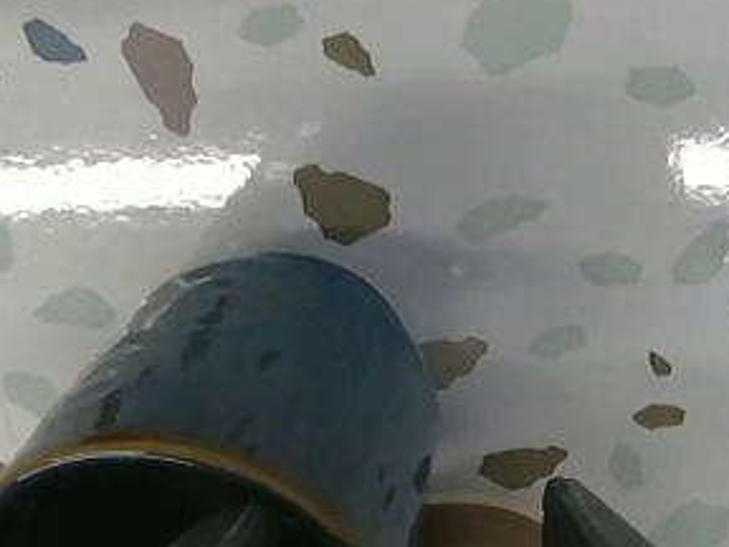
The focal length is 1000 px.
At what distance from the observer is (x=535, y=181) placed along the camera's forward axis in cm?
18.7

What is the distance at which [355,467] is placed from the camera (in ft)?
0.470

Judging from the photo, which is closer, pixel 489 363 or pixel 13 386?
pixel 489 363

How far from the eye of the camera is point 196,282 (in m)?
0.189

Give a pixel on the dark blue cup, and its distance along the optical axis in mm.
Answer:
[229, 431], 133 mm

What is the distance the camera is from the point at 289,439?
137 millimetres

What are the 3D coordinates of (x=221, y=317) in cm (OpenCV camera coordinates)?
(-2.3, 0.7, 16.2)

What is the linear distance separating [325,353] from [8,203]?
0.282ft

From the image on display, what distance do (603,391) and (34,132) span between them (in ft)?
0.409

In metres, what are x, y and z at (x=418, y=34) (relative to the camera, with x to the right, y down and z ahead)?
(0.010, -0.042, 0.180)

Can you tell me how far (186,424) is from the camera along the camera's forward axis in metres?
0.133

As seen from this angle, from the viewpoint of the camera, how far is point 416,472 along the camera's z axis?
0.168 meters

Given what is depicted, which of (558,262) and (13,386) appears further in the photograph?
(13,386)

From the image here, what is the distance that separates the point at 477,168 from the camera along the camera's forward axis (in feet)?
0.618

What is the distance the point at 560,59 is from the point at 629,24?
13 mm

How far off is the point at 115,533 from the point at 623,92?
0.114 metres

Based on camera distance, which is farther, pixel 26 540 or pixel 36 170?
pixel 36 170

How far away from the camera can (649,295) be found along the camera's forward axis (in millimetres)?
192
